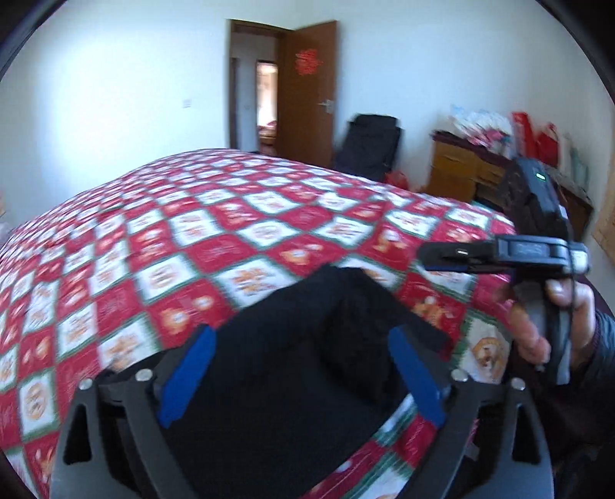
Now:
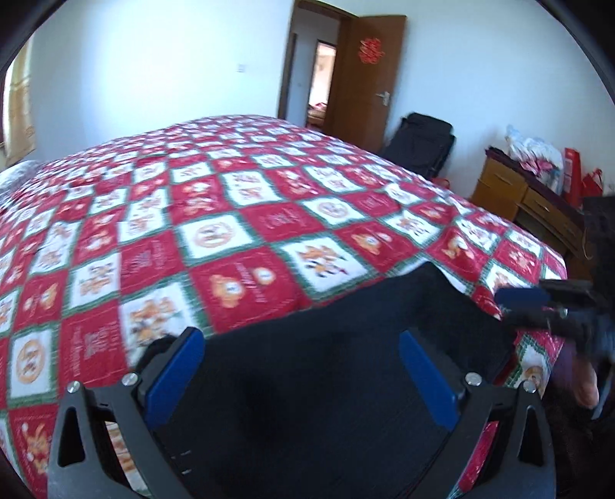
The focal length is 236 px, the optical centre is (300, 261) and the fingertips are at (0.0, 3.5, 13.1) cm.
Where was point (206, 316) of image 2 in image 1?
[161, 342]
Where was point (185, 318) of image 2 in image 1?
[145, 347]
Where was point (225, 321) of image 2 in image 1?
[174, 344]
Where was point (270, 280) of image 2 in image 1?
[207, 306]
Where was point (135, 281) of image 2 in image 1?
[108, 324]
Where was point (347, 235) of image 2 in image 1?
[276, 253]
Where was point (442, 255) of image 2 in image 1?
[372, 251]
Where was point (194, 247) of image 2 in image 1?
[149, 289]
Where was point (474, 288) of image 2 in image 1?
[406, 275]
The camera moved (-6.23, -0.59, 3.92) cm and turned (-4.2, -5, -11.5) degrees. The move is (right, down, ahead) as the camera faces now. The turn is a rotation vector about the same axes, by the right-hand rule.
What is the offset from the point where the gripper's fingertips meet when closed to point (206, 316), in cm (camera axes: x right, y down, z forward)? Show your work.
In image 1: (161, 342)
Lens distortion: too large to triangulate
Depth ≈ 19.0 cm
Right of the camera ≈ -8.1 cm
Down from the camera ≈ 4.7 cm
Offset = (right, down, depth) - fingertips = (-8.1, 4.7, 19.0) - (0.0, 3.5, 13.1) = (-8.1, 1.2, 5.9) cm
If I closed now, would that point be between the fingertips? no
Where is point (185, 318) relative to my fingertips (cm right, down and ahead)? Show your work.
In image 1: (145, 347)
Lens distortion: too large to triangulate
Depth ≈ 18.5 cm
Right of the camera ≈ -10.1 cm
Down from the camera ≈ 5.0 cm
Offset = (right, down, depth) - fingertips = (-10.1, 5.0, 18.5) - (0.0, 3.5, 13.1) = (-10.1, 1.5, 5.4) cm
If I closed now, would that point be between the fingertips? no
